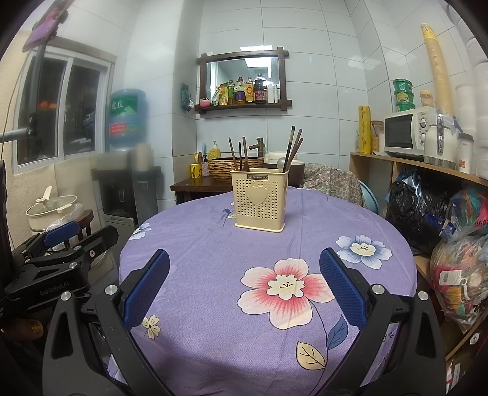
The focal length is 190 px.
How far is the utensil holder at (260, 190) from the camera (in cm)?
49.5
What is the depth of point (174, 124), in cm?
114.7
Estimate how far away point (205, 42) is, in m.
1.27
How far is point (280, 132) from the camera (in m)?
1.40
